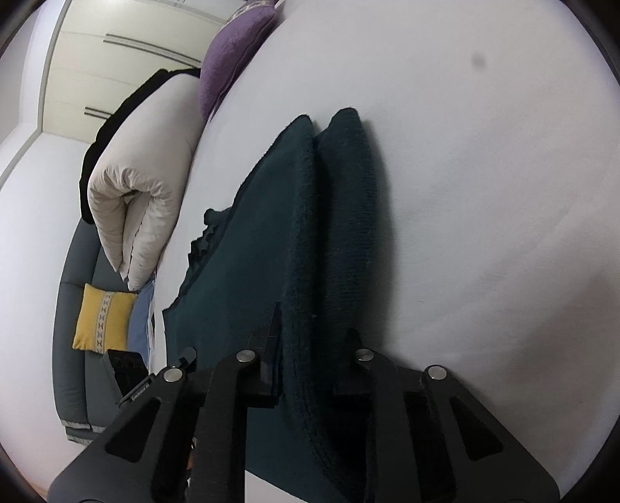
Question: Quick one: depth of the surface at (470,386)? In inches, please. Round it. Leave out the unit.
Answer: 3

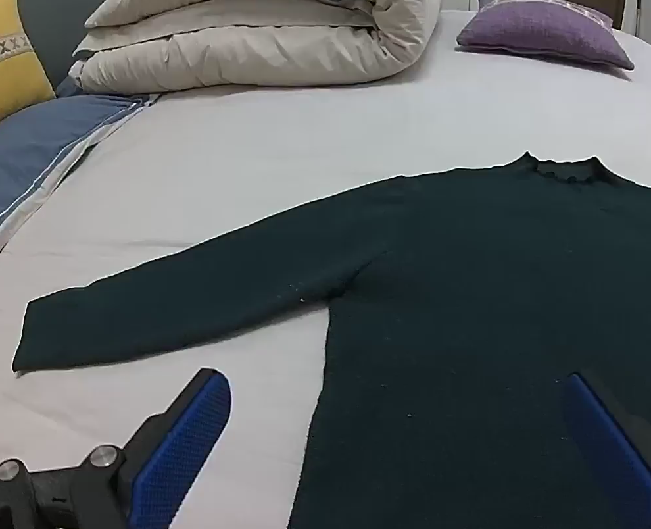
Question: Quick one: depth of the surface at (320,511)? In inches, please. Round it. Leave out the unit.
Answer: 8

